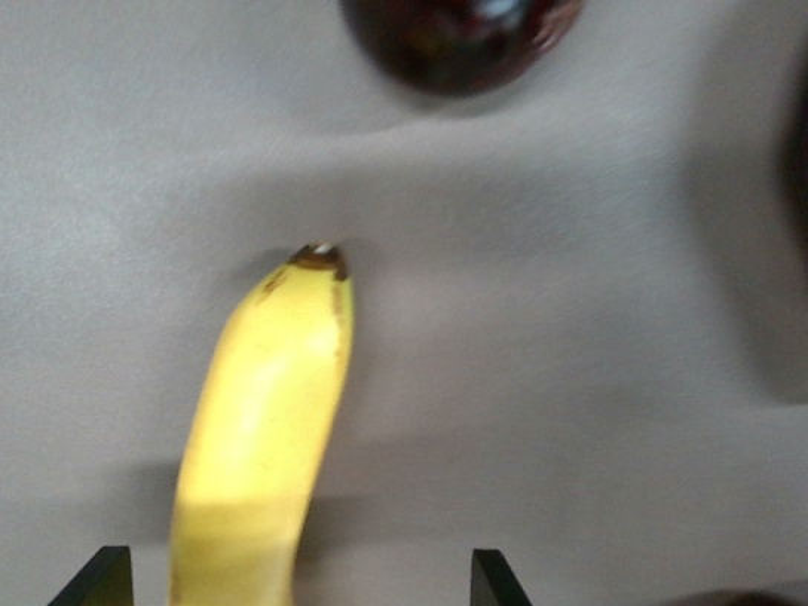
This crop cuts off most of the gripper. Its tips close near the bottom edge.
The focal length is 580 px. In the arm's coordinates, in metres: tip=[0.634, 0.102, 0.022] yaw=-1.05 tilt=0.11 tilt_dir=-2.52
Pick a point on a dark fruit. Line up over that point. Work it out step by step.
Dark fruit: pixel (459, 37)
Going straight down, the gripper lands at: (305, 531)
Gap right in the image ≈ 0.038 m
Gap up in the image ≈ 0.135 m
Image right, in the arm's axes = (cos(yaw), sin(yaw)) = (cos(-1.05), sin(-1.05)) = (0.498, -0.867)
Image up, in the arm's axes = (-sin(yaw), cos(yaw)) = (0.867, 0.498)
Move = gap right × image right + gap up × image up = 0.038 × (0.498, -0.867) + 0.135 × (0.867, 0.498) = (0.136, 0.034) m
Goal = tip + move = (0.634, 0.102) + (0.136, 0.034) = (0.770, 0.136) m
Length of the move = √(0.136² + 0.034²) = 0.140 m
Lined up to begin with (within 0.02 m)? 0.140 ≥ 0.02, so no
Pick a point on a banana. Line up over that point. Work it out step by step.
Banana: pixel (266, 431)
Going straight down, the gripper lands at: (305, 531)
Gap right in the image ≈ -0.007 m
Gap up in the image ≈ 0.048 m
Image right, in the arm's axes = (cos(yaw), sin(yaw)) = (cos(-1.05), sin(-1.05)) = (0.498, -0.867)
Image up, in the arm's axes = (-sin(yaw), cos(yaw)) = (0.867, 0.498)
Move = gap right × image right + gap up × image up = -0.007 × (0.498, -0.867) + 0.048 × (0.867, 0.498) = (0.038, 0.030) m
Goal = tip + move = (0.634, 0.102) + (0.038, 0.030) = (0.672, 0.132) m
Length of the move = √(0.038² + 0.030²) = 0.048 m
Lined up to begin with (within 0.02 m)? 0.048 ≥ 0.02, so no
